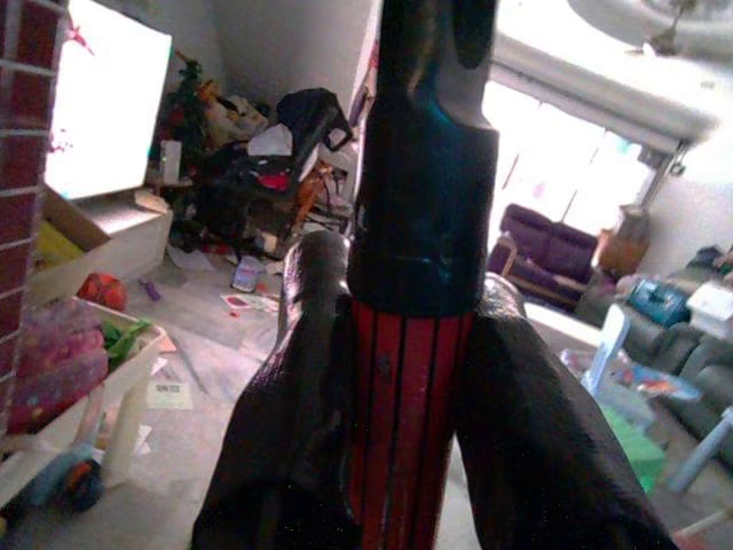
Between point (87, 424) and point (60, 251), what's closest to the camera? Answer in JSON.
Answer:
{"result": "point (87, 424)"}
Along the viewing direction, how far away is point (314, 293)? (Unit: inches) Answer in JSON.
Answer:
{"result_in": 3.2}
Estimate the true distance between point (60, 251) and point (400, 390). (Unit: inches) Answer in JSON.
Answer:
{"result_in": 39.7}
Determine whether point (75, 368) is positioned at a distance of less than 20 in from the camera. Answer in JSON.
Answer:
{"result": false}
